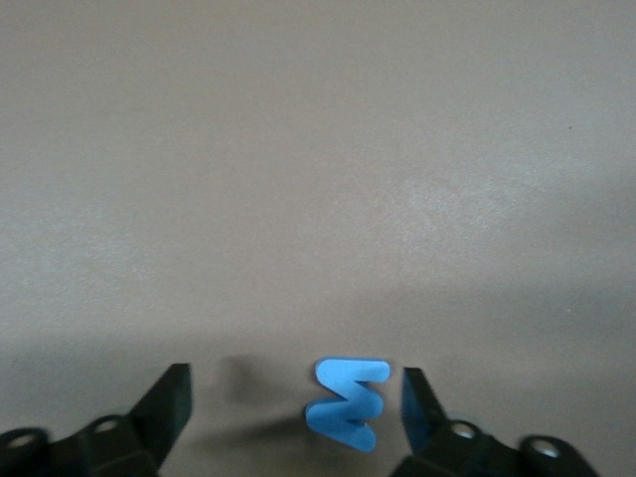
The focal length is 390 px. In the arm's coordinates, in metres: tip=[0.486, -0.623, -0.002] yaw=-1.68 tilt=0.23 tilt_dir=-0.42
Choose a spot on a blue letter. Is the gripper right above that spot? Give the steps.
Blue letter: at (347, 402)
Where the gripper would land: (296, 385)
Offset right in the image ≈ 0.021 m
Offset up in the image ≈ -0.006 m
Image right, in the arm's axes = (cos(yaw), sin(yaw)) = (cos(-1.68), sin(-1.68)) = (-0.109, -0.994)
Image up, in the arm's axes = (-sin(yaw), cos(yaw)) = (0.994, -0.109)
Move = offset right * image right + offset up * image up = 0.021 * (-0.109, -0.994) + (-0.006) * (0.994, -0.109) = (-0.008, -0.020) m
Goal = tip + move = (0.486, -0.623) + (-0.008, -0.020) = (0.478, -0.643) m
Distance to move = sqrt((-0.008)^2 + (-0.020)^2) = 0.022 m
Lined up (within 0.02 m)? 0.022 >= 0.02, so no
